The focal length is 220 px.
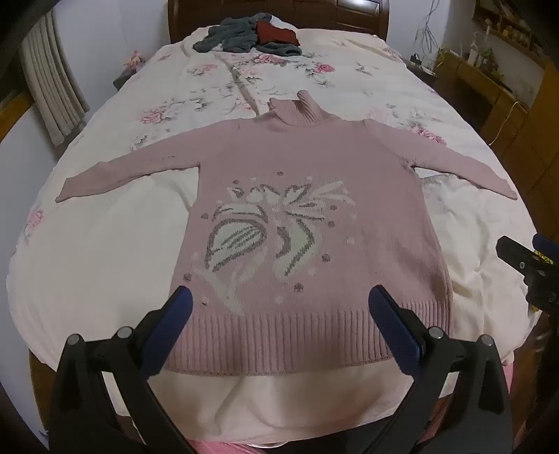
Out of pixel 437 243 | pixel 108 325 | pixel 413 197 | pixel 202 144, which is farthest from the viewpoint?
pixel 202 144

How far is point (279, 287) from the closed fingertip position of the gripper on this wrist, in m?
0.14

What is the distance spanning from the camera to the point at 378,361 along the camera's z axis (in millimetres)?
223

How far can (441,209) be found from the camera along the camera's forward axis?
332 mm

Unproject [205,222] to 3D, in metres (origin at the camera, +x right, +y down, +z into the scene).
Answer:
(-0.115, -0.011, 0.315)

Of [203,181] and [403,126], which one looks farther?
[403,126]

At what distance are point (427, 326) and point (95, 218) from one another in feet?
2.08

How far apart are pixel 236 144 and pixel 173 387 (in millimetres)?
471

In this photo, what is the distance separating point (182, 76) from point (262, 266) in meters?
0.92

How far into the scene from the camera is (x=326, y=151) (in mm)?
433

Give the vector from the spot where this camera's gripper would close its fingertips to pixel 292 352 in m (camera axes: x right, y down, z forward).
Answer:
(0.015, 0.115, 0.100)

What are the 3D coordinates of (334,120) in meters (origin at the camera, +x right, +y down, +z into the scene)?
(0.142, -0.290, 0.503)

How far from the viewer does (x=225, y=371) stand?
217 mm

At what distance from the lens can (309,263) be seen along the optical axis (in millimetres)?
290

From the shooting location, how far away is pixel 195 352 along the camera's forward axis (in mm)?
225

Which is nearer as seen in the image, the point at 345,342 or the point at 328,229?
the point at 345,342

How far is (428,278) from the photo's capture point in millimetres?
277

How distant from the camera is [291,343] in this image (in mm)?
236

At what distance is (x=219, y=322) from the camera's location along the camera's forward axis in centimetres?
24.6

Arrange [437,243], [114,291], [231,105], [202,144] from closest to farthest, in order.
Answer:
1. [114,291]
2. [437,243]
3. [202,144]
4. [231,105]

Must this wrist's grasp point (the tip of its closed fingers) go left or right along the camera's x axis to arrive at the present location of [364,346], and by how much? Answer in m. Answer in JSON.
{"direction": "right", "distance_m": 0.109}

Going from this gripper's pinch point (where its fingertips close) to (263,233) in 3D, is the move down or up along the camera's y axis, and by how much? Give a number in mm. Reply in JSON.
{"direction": "up", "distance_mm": 30}

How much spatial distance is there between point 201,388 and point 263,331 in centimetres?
11.9

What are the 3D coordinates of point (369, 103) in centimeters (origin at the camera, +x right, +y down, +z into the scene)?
(28.0, -39.9, 55.0)

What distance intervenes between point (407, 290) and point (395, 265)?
1.70 inches

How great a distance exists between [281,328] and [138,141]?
22.51 inches
